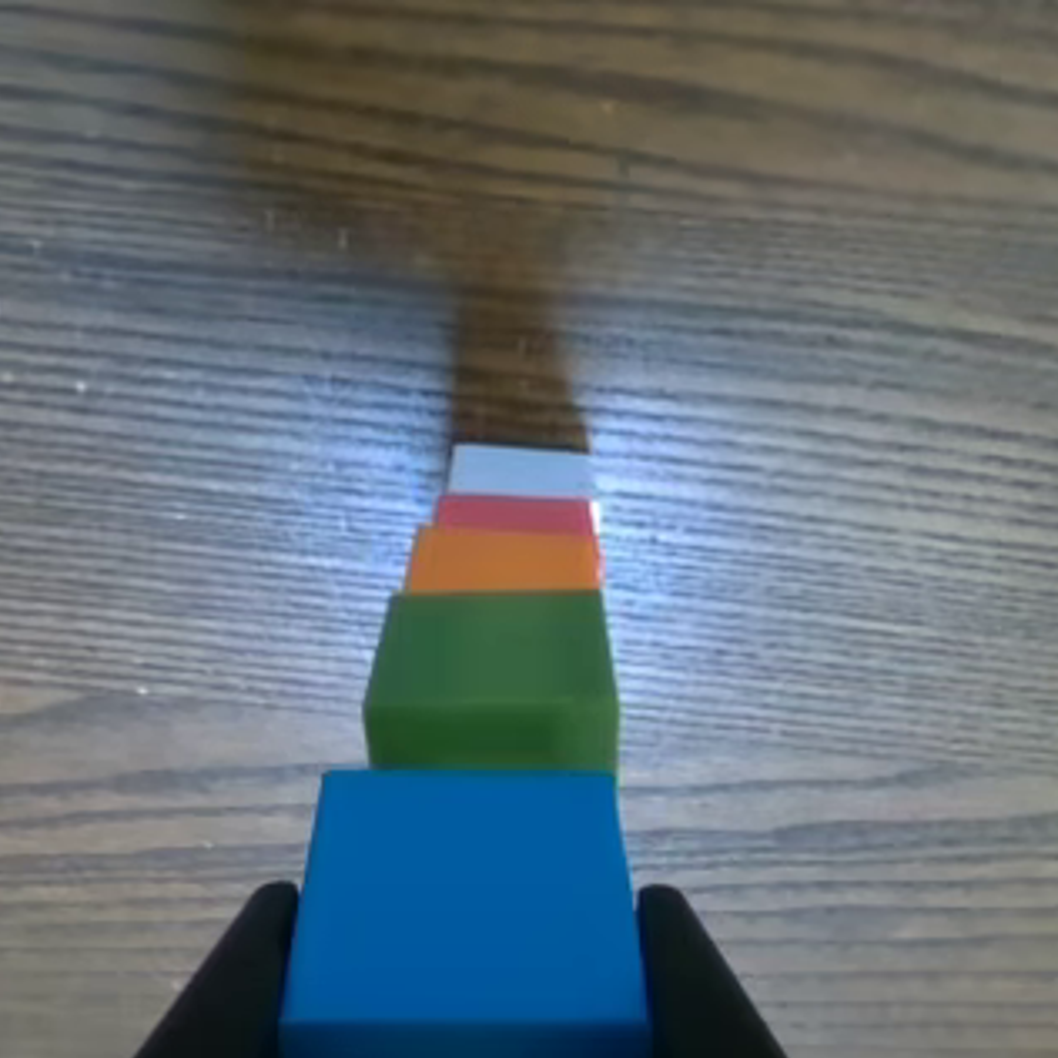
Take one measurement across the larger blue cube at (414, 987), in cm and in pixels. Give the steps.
Real size ≈ 2.4 cm
Edge pixels: (289, 987), (641, 987)
Size in pixels = 641 - 289 = 352 px
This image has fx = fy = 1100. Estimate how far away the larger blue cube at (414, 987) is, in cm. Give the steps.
Distance = focal length · real size / size in pixels = 1100 · 2.4 / 352 = 7.5 cm
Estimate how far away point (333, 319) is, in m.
0.196
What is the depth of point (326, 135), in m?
0.183
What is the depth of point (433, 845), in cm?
8.7
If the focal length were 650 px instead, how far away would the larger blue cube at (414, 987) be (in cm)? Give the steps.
Distance = focal length · real size / size in pixels = 650 · 2.4 / 352 = 4.4 cm
